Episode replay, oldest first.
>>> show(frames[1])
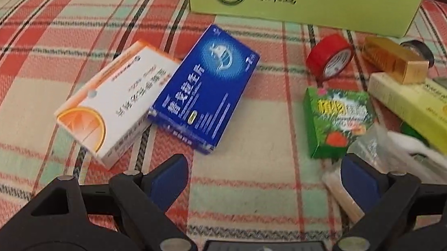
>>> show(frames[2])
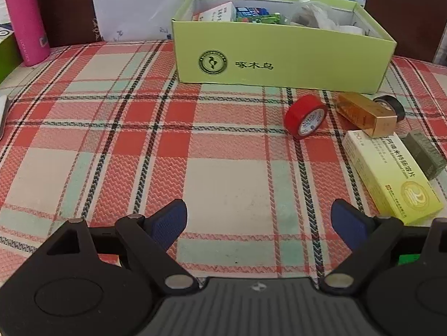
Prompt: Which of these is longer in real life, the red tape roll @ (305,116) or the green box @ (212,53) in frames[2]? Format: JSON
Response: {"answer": "green box"}

